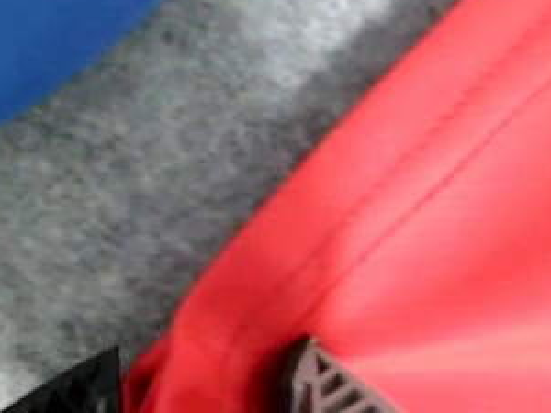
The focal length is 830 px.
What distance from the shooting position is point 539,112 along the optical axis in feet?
0.39

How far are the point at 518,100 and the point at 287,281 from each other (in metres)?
0.04

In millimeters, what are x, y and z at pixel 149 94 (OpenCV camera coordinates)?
(-17, -16, 115)

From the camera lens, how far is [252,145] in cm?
11.9

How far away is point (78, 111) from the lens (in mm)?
113

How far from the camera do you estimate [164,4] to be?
0.373 feet

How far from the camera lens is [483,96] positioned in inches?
4.55

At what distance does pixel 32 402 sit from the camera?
105 millimetres

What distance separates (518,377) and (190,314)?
4.9 centimetres

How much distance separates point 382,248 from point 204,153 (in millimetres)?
28

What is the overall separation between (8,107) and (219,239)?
0.115 ft

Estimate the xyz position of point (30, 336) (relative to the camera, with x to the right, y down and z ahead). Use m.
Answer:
(-0.035, 0.019, 0.115)

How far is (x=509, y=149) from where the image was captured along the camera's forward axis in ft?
0.39

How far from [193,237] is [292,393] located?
0.03 metres

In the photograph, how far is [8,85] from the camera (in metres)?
0.10

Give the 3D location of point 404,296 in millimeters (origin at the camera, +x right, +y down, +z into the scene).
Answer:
(18, 13, 119)

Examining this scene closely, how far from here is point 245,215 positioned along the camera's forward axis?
0.12 meters

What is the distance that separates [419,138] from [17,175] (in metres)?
0.06
